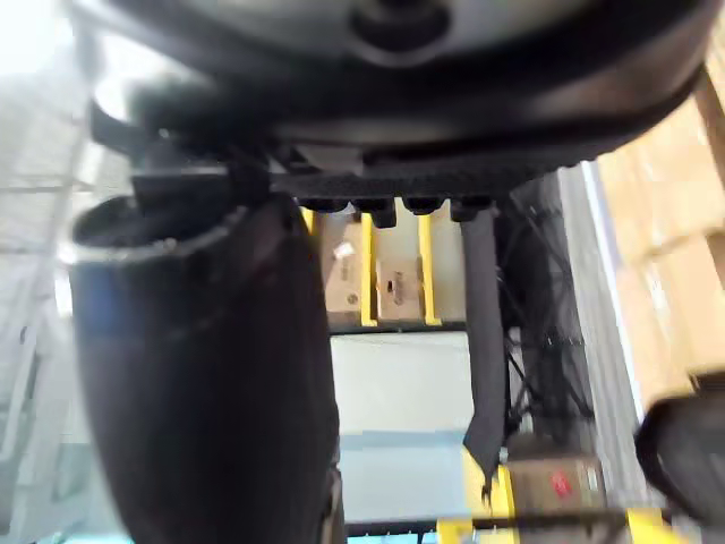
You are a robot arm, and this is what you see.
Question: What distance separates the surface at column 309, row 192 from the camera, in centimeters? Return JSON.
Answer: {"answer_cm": 7.2}

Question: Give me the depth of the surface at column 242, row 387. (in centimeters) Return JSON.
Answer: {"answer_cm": 4.9}

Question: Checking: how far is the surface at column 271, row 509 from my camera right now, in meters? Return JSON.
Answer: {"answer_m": 0.054}

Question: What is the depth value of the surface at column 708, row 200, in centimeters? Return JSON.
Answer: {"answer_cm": 32.6}

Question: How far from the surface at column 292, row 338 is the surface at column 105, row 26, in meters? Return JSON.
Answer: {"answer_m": 0.050}

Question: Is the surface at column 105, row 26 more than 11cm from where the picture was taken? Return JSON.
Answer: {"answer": false}

